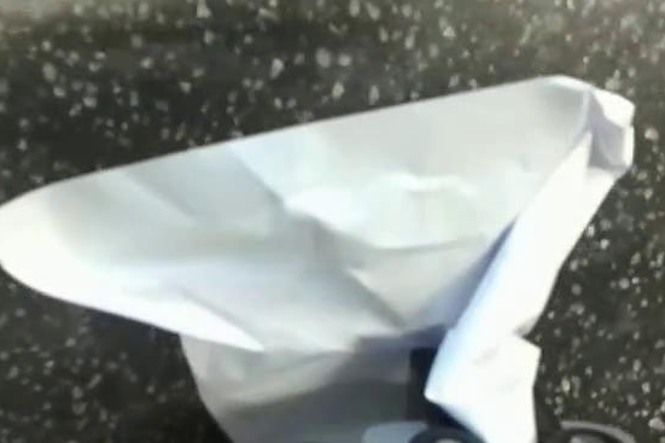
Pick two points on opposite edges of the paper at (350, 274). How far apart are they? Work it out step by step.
Real span ≈ 9.4 cm
Opposite edges: (6, 204), (540, 313)
Apparent span = sqrt((540 - 6)^2 + (313 - 204)^2) = 545 px
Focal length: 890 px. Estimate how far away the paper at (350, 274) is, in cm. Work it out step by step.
Depth = focal length * real span / apparent span = 890 * 9.4 / 545 = 15.4 cm
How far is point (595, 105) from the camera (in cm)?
15.4
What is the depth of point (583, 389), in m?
0.18
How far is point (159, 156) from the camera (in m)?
0.15
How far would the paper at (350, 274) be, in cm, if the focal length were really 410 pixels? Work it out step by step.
Depth = focal length * real span / apparent span = 410 * 9.4 / 545 = 7.1 cm
